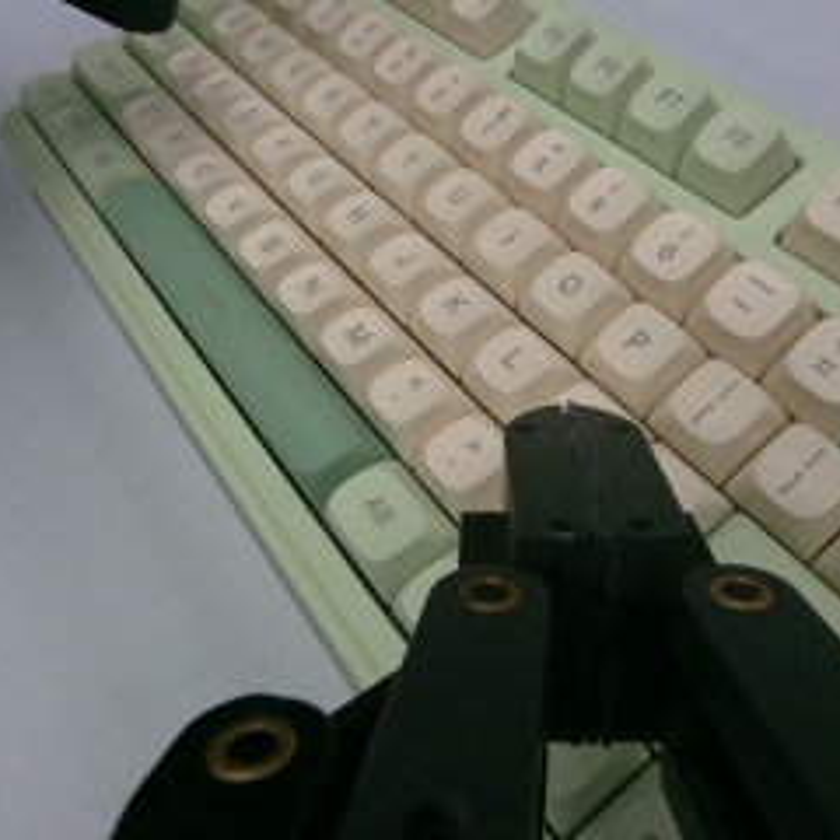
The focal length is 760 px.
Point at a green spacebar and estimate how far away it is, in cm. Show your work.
Location: (323, 442)
Endpoints: (204, 356), (265, 309)
Span in the image = sqrt((265 - 204)**2 + (356 - 309)**2) = 77 px
Physical span ~ 1.6 cm
Depth = focal length * physical span / span in the image = 760 * 1.6 / 77 = 15.8 cm
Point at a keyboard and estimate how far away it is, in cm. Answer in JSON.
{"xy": [432, 218], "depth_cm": 17.0}
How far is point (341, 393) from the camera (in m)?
0.157
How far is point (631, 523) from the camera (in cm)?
7.7
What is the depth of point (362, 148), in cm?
18.6
